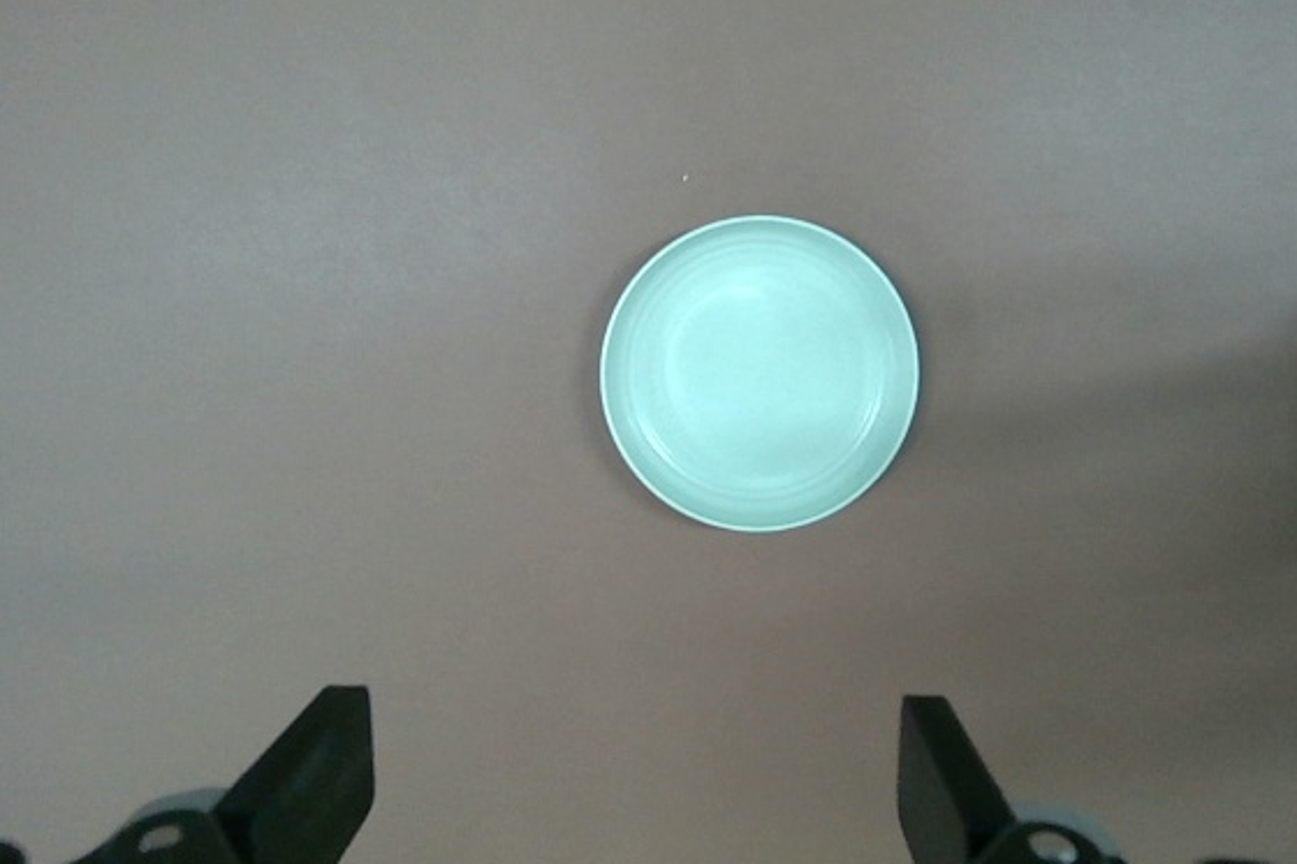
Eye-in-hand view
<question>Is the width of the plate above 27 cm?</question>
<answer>no</answer>
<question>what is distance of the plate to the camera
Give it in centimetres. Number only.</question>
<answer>53.7</answer>
